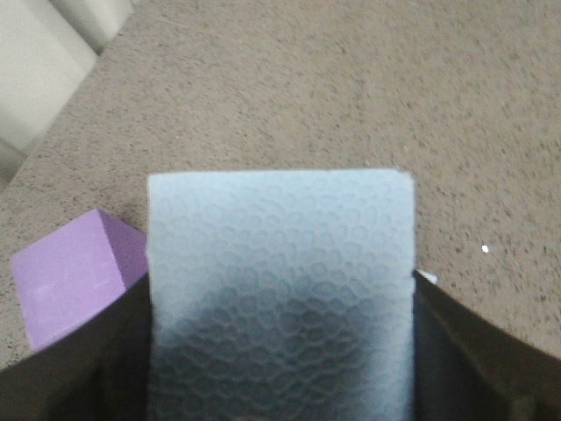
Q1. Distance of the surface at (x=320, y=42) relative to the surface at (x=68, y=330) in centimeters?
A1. Around 26.8 centimeters

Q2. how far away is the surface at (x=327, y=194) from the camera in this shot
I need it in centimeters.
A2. Around 9.3 centimeters

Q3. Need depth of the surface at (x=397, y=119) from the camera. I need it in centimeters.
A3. Around 30.5 centimeters

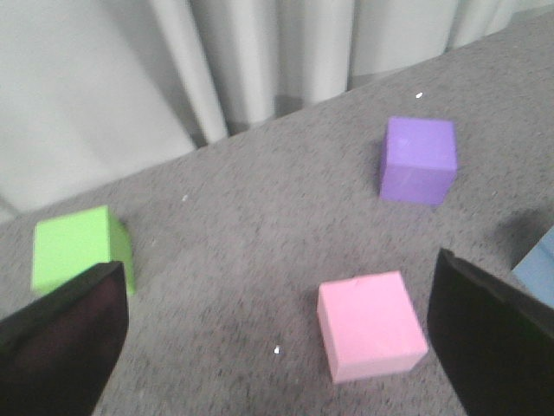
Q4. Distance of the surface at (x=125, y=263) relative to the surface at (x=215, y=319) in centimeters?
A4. Around 9.5 centimeters

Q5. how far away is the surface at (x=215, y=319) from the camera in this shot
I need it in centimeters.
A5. Around 36.7 centimeters

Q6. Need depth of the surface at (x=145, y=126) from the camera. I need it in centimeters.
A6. Around 42.6 centimeters

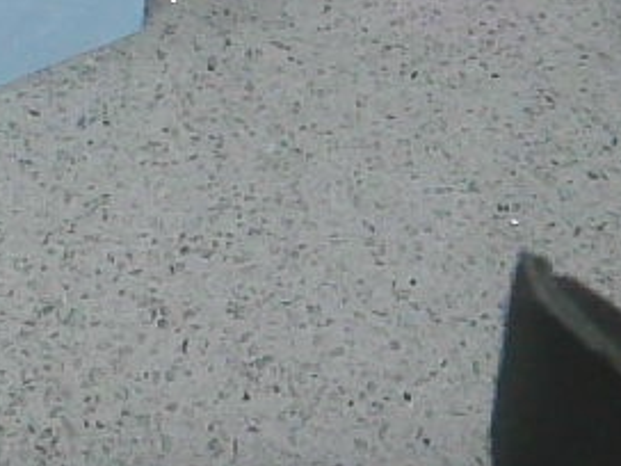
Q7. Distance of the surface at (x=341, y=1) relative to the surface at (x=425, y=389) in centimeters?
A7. Around 12.9 centimeters

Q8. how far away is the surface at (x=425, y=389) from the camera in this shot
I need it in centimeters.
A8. Around 29.6 centimeters

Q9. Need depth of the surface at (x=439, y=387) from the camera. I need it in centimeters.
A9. Around 29.7 centimeters

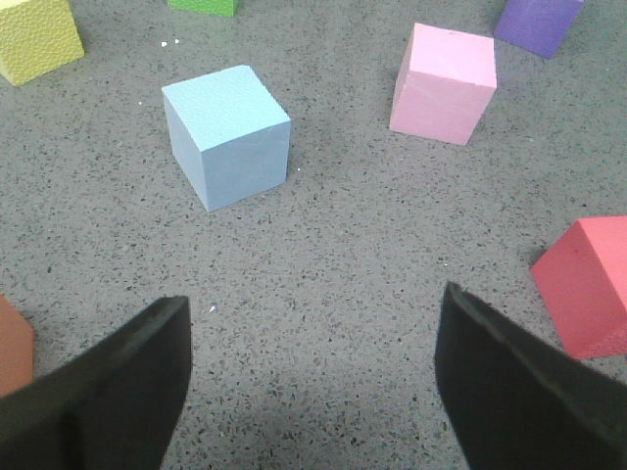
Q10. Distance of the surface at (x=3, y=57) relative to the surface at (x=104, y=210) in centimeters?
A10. Around 14.5 centimeters

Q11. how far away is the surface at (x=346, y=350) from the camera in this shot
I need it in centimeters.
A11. Around 27.6 centimeters

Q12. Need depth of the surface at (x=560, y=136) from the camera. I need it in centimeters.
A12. Around 40.2 centimeters

